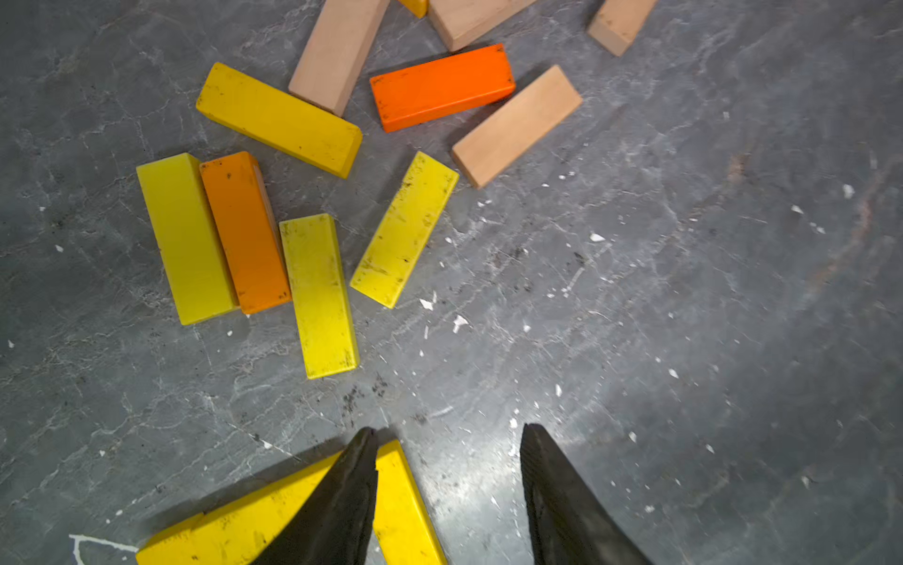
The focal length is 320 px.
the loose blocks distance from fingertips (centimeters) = 12.7
